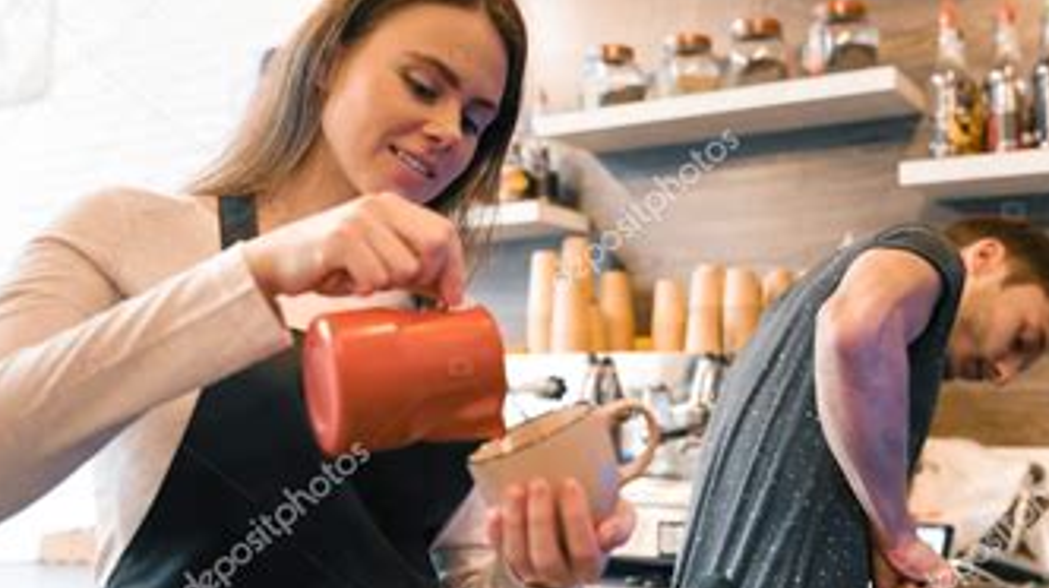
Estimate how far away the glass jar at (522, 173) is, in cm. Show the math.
Edge pixels: (521, 137), (521, 200)
True size: about 13.6 cm
Apparent size = 200 - 137 = 63 px
Focal length: about 1110 px
Distance = focal length * true size / apparent size = 1110 * 13.6 / 63 = 239.6 cm
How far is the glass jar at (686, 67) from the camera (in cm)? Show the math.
Edge pixels: (658, 70), (723, 70)
True size: about 13.1 cm
Apparent size = 723 - 658 = 65 px
Distance = focal length * true size / apparent size = 1110 * 13.1 / 65 = 223.7 cm
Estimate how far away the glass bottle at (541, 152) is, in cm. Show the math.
Edge pixels: (532, 90), (549, 200)
True size: about 24.7 cm
Apparent size = sqrt((549 - 532)^2 + (200 - 90)^2) = 111 px
Distance = focal length * true size / apparent size = 1110 * 24.7 / 111 = 247.0 cm
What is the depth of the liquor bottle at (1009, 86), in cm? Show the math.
Edge pixels: (1004, 3), (1008, 151)
True size: about 26.0 cm
Apparent size = sqrt((1008 - 1004)^2 + (151 - 3)^2) = 148 px
Distance = focal length * true size / apparent size = 1110 * 26.0 / 148 = 195.0 cm
